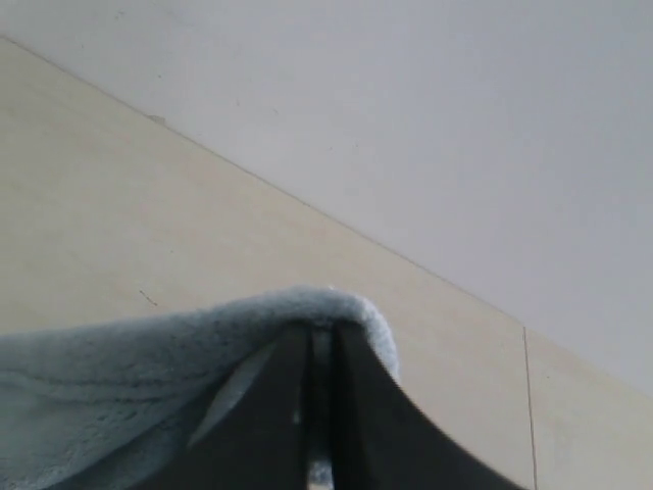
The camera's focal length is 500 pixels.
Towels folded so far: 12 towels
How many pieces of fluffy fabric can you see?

There is one piece of fluffy fabric.

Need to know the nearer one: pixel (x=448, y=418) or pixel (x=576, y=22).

Pixel (x=576, y=22)

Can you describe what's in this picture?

A soft, pale blue-grey cloth lies on a light beige surface beside a plain pale wall, with a blurry dark gripper at the bottom.

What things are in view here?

A fluffy cloth, a beige surface, a pale wall and a dark gripper

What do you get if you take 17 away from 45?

28

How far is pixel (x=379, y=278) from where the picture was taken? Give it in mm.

About 673 millimetres

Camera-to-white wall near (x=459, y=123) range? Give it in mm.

About 562 millimetres

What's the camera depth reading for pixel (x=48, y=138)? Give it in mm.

About 574 millimetres

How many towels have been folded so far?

12 towels

